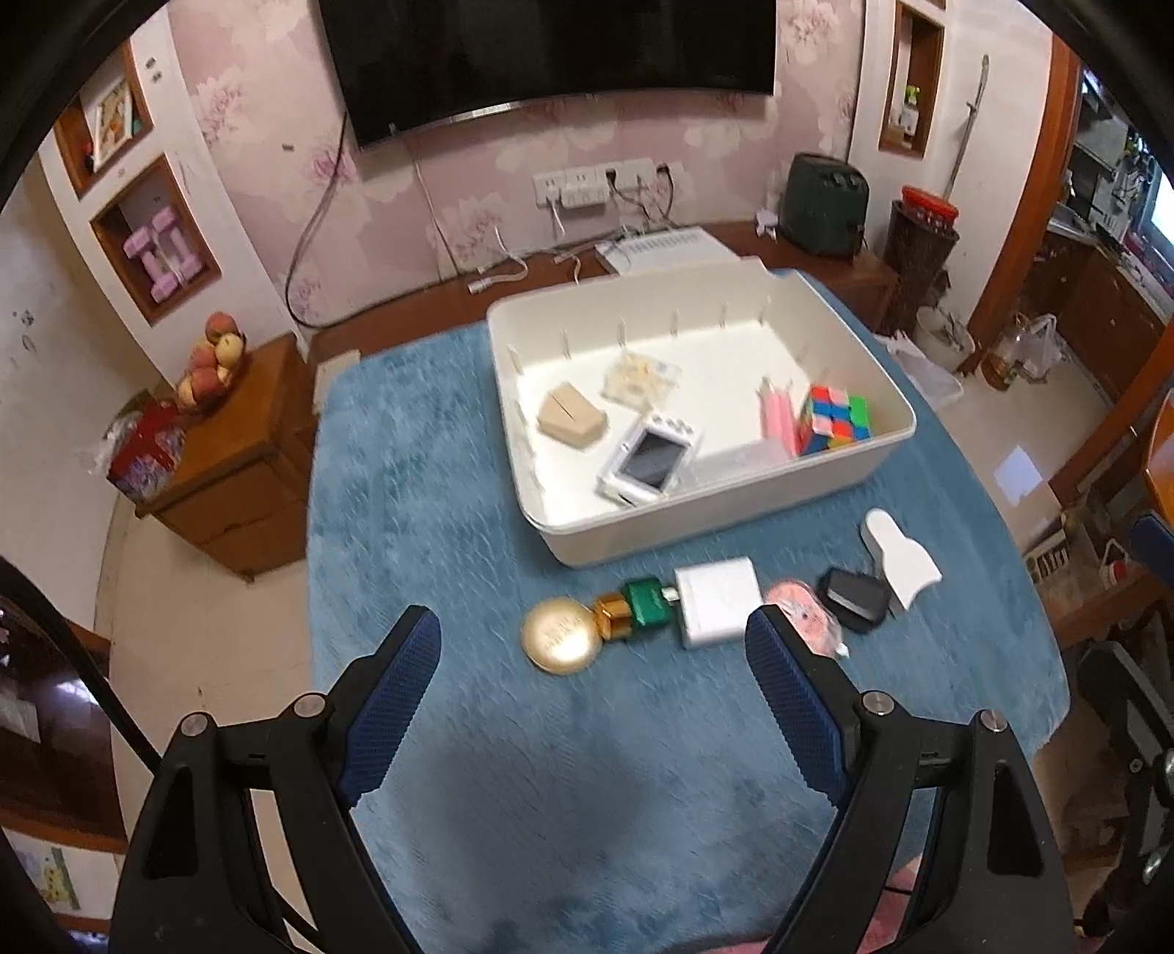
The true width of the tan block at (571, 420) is 6 centimetres.
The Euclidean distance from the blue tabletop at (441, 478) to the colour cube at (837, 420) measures 34 centimetres.
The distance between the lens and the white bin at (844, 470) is 30 centimetres.
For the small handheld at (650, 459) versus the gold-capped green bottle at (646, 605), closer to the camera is the gold-capped green bottle.
